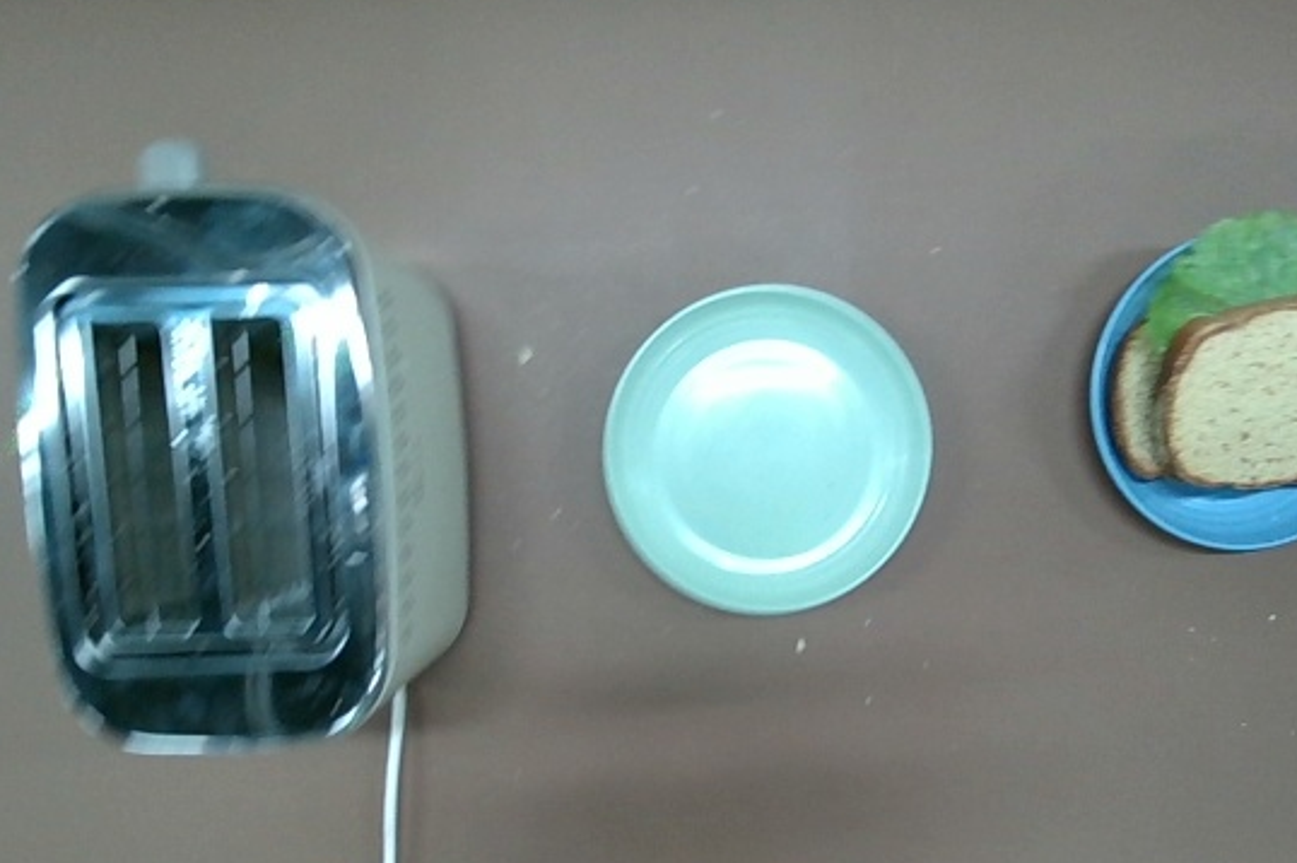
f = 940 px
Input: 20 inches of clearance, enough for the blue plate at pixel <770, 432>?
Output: yes
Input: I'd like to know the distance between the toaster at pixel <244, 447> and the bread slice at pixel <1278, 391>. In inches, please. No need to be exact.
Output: 22 inches
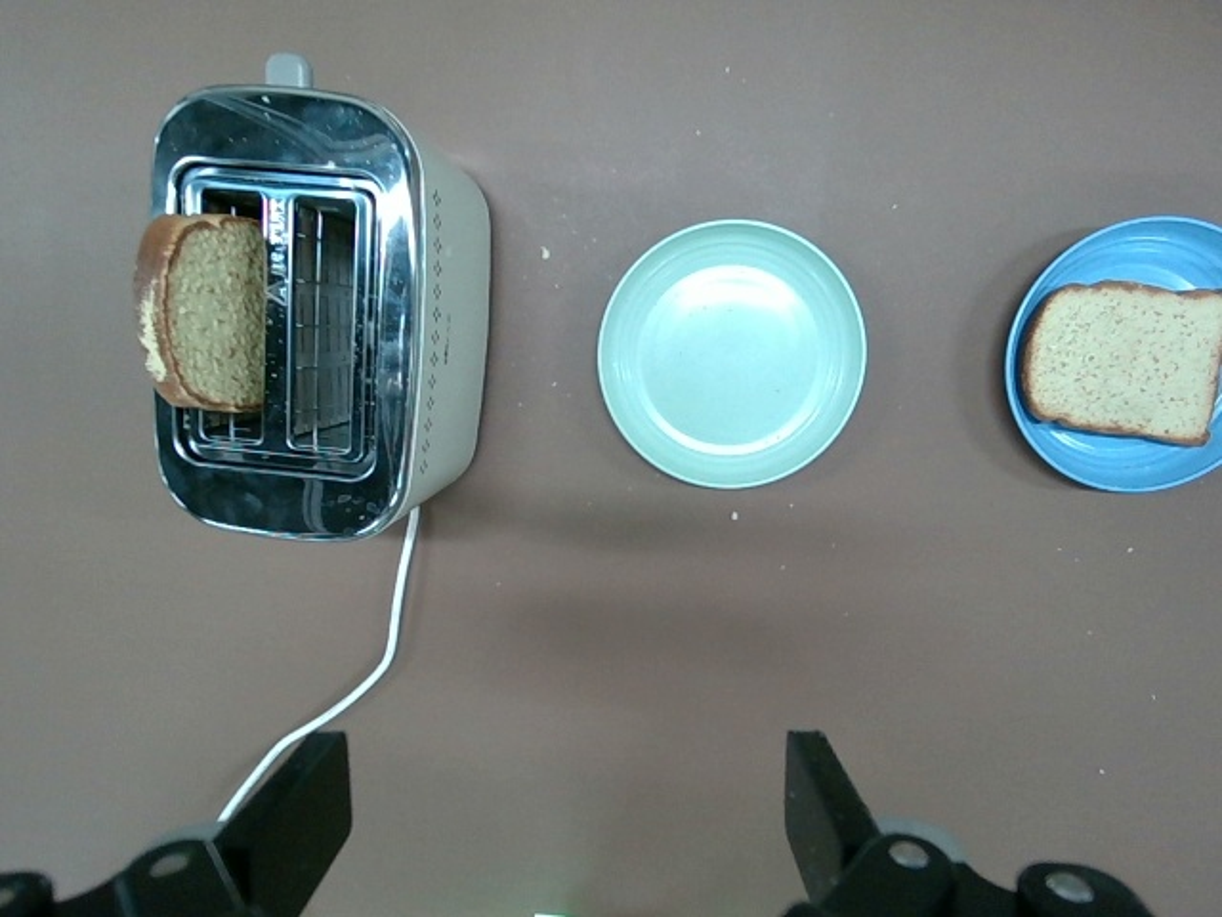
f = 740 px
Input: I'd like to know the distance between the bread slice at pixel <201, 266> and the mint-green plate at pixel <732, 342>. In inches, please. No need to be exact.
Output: 14 inches
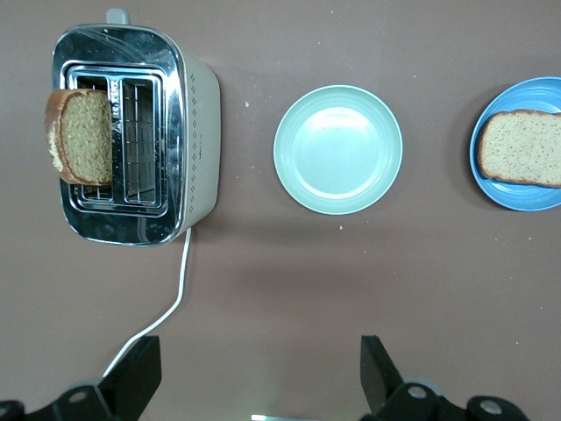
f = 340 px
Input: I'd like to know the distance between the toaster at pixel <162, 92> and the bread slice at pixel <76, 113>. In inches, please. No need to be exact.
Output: 4 inches
